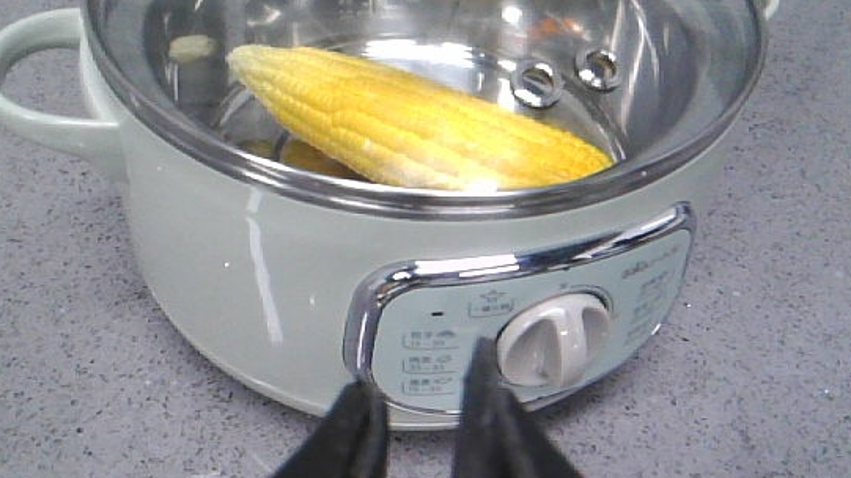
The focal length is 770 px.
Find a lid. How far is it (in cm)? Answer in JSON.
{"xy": [614, 30], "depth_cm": 33.2}
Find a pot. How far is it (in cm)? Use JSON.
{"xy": [310, 280], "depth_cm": 22.9}
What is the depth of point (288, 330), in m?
0.249
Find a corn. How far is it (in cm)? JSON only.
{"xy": [408, 131], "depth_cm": 29.7}
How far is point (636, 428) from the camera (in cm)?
31.8
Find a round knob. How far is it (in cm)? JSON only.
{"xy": [551, 343], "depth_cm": 23.7}
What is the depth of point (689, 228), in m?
0.249
